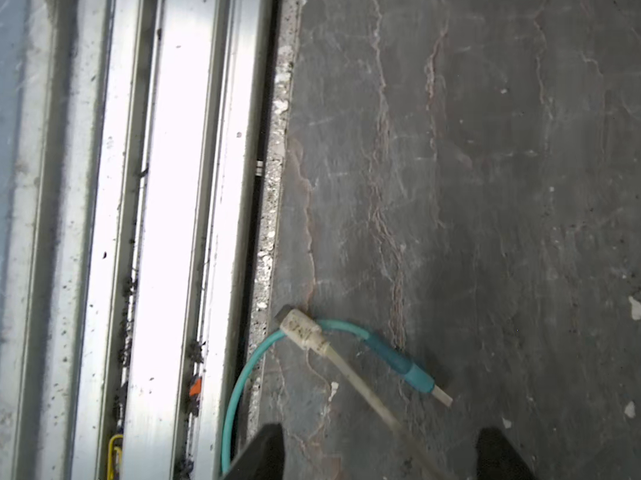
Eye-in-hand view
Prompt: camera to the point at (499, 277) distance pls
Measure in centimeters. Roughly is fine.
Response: The camera is 18 cm from the point at (499, 277).

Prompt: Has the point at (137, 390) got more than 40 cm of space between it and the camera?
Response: No

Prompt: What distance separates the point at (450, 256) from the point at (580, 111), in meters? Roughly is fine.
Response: approx 0.10 m

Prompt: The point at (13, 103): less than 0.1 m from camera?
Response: No

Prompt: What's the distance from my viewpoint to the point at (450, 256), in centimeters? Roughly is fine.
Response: 18 cm.

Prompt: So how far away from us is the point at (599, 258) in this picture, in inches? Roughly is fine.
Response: Its depth is about 7 in.

